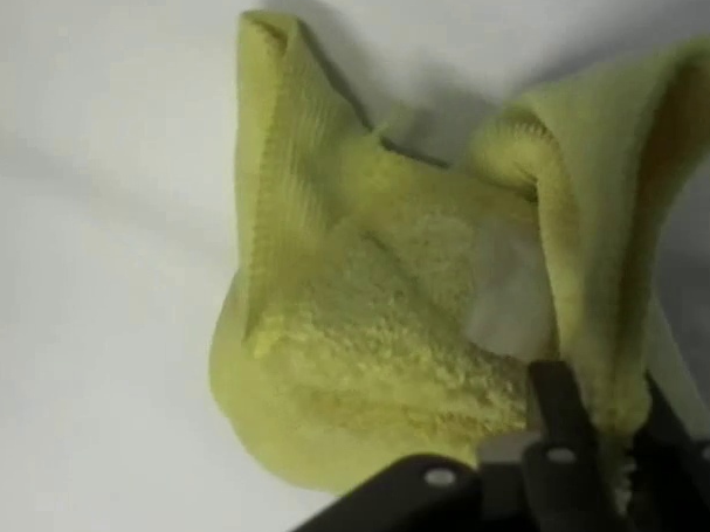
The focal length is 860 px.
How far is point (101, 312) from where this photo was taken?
289 mm

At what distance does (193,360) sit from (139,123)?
80 millimetres

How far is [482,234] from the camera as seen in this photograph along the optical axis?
185 millimetres

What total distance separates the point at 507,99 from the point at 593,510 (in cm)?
13.6

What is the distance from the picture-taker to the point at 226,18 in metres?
0.232

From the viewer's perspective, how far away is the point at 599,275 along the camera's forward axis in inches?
5.95

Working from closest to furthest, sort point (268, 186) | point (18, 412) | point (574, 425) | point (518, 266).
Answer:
point (574, 425)
point (518, 266)
point (268, 186)
point (18, 412)

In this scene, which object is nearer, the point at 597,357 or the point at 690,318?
the point at 597,357

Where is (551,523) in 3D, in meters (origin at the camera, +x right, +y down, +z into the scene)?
(0.024, 0.031, 0.101)

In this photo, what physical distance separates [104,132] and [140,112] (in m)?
0.015

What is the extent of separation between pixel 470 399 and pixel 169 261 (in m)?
0.133

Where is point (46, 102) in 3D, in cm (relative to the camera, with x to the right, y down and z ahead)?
(-8.9, -4.7, 26.0)

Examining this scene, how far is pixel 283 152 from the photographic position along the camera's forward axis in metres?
0.205

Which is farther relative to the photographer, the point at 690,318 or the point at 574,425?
the point at 690,318

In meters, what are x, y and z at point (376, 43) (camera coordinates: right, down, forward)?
(0.006, -0.057, 0.223)

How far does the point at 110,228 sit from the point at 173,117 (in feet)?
0.148

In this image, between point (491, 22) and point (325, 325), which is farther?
point (491, 22)

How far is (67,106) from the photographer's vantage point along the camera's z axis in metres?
0.259

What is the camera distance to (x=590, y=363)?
0.150 metres

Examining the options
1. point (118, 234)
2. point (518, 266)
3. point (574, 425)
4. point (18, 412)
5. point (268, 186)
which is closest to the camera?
point (574, 425)

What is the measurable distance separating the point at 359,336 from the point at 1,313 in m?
0.173

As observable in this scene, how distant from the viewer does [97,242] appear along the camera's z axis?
277mm

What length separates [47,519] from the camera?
13.62 inches
